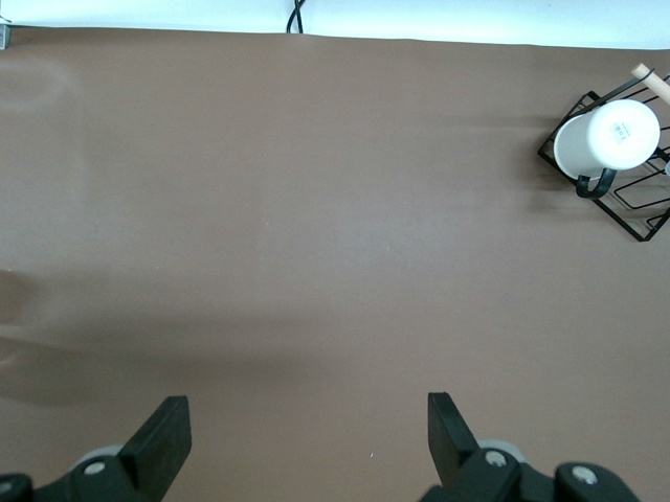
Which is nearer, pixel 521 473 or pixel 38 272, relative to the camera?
pixel 521 473

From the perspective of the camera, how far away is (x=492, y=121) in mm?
640

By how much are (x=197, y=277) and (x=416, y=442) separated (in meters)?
0.427

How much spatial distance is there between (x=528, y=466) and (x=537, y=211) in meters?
0.608

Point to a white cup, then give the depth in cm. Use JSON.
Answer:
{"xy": [607, 136], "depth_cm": 48.8}

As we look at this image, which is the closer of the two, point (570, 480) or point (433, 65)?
point (570, 480)

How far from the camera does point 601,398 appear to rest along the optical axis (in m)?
0.635

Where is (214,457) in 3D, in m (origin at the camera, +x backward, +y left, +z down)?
(-0.623, 0.191, 0.318)

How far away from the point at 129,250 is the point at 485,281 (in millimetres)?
558

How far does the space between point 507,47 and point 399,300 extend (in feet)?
1.443

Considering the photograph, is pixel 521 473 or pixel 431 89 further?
pixel 431 89

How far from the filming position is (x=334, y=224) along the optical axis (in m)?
0.633

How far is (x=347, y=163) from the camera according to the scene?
0.635 meters

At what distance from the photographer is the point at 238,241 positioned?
2.068ft

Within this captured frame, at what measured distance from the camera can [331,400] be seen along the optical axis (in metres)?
0.628

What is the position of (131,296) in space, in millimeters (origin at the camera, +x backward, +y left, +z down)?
(-626, 320, 68)

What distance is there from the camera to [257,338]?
0.628 m

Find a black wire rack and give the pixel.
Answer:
(629, 204)

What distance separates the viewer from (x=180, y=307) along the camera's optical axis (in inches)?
24.68
